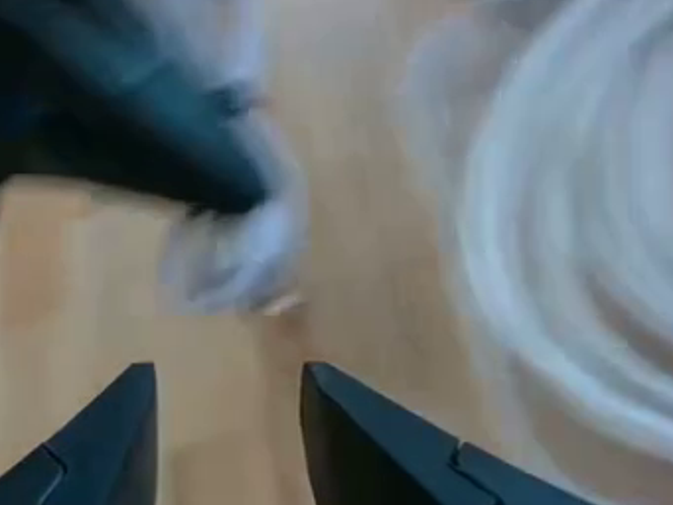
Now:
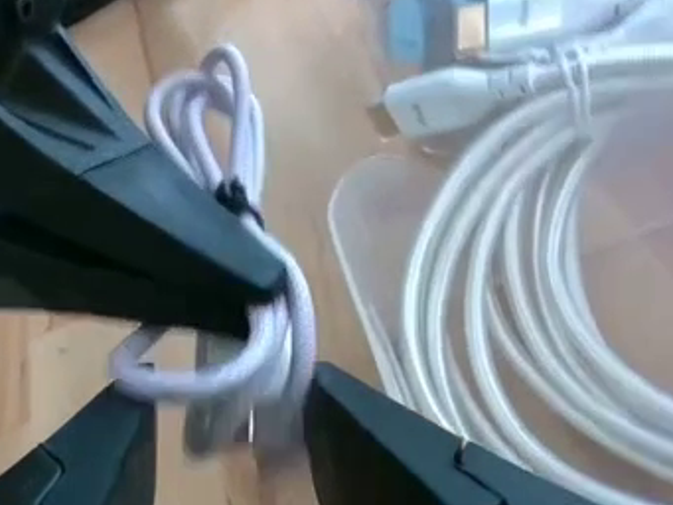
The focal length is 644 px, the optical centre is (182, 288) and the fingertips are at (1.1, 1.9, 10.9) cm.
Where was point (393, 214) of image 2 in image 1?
[464, 95]
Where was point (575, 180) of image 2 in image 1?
out of view
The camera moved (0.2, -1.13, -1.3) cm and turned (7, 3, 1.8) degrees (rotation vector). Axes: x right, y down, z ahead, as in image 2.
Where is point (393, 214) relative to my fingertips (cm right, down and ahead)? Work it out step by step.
Match in image 1: (464, 95)
Lens distortion: small
With the camera's turn undone = (464, 95) rotated by (-7, -3, -1.8) degrees = (413, 173)
Shift in y = 173 − 214 = -41 px
Pixels from centre = 173 − 288 = -115 px
Depth = (focal length × move down − pixels from centre × move ahead) ÷ shift = (644 × (-1.13) − (-115) × (-1.3)) ÷ (-41) = (-727.72 − 149.5) ÷ (-41) = -877.22 ÷ (-41) = 21.4 cm
Right of the camera = (x − centre x) × depth ÷ focal length = (393 − 182) × 21.4 ÷ 644 = 7.0 cm
Down from the camera = (y − centre y) × depth ÷ focal length = (214 − 288) × 21.4 ÷ 644 = -2.5 cm
From the fingertips = (right, down, depth) − fingertips = (7.0, -2.5, 21.4) − (1.1, 1.9, 10.9) = (5.9, -4.4, 10.5) cm
Between the fingers? no
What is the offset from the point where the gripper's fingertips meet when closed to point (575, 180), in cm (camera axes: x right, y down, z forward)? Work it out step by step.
Match in image 1: out of view, so can't triangulate
Estimated depth ≈ 19.0 cm
Right of the camera = (x − centre x) × depth ÷ focal length = (575 − 182) × 19.0 ÷ 644 = 11.6 cm
Down from the camera = (y − centre y) × depth ÷ focal length = (180 − 288) × 19.0 ÷ 644 = -3.2 cm
From the fingertips = (right, down, depth) − fingertips = (11.6, -3.2, 19.0) − (1.1, 1.9, 10.9) = (10.5, -5.1, 8.1) cm
Between the fingers? no
